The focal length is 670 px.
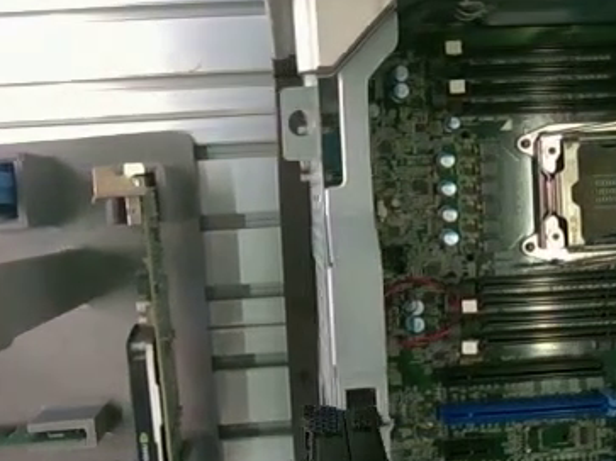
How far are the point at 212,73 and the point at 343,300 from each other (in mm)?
208

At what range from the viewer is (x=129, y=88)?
1.228 feet

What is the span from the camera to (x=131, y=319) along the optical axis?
0.370m

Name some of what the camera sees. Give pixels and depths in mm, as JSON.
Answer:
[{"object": "green board", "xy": [452, 217], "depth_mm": 352}]

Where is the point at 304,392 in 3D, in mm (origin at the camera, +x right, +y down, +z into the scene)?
(-2, 88, 366)

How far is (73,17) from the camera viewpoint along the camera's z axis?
1.220ft

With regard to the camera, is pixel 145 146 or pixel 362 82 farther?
pixel 145 146

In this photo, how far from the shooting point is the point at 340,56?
21.2 cm

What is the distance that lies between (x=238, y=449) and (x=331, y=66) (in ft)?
0.823

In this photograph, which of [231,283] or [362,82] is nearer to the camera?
[362,82]

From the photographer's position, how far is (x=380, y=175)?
35.9 centimetres

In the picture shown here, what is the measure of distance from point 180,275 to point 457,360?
159mm

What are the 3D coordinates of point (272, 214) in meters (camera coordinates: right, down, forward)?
(-0.020, -0.009, 0.378)

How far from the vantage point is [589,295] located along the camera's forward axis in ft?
1.191

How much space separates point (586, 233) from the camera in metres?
0.360

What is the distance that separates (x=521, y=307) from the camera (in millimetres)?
362

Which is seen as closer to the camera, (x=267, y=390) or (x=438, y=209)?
(x=438, y=209)

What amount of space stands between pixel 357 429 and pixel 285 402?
0.251 metres
